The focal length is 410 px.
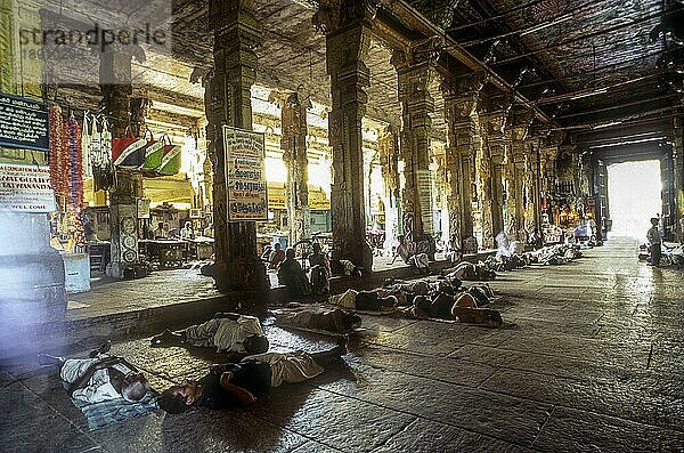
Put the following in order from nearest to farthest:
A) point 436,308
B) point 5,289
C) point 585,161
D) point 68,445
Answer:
point 68,445 < point 5,289 < point 436,308 < point 585,161

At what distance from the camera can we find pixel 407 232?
1157cm

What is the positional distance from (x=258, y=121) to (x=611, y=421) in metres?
19.5

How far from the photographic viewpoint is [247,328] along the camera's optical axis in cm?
461

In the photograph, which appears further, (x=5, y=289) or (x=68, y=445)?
(x=5, y=289)

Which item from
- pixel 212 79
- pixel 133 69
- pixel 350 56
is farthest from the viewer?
pixel 133 69

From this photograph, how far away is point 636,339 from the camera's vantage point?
4.44 m

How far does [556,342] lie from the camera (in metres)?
4.45

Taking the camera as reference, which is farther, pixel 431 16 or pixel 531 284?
pixel 431 16

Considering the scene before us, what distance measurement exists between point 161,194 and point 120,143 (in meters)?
12.0

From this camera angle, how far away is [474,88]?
44.7 feet

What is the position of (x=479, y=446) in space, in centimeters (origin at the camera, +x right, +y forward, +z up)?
(78, 234, -125)

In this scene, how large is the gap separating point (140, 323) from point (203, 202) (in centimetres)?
1491

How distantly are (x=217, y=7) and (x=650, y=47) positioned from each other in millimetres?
14989

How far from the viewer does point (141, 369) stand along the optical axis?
401 cm

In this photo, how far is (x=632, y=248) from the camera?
66.7ft

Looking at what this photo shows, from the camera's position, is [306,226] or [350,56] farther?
[306,226]

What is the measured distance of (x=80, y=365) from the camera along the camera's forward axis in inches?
135

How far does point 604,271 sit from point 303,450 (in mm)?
11635

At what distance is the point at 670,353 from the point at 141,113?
1538cm

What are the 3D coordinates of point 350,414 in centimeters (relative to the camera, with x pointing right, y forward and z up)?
(6, 283, -129)

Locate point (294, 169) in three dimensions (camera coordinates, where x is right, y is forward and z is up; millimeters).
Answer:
(-1881, 16375, 2266)

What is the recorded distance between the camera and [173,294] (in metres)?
7.12
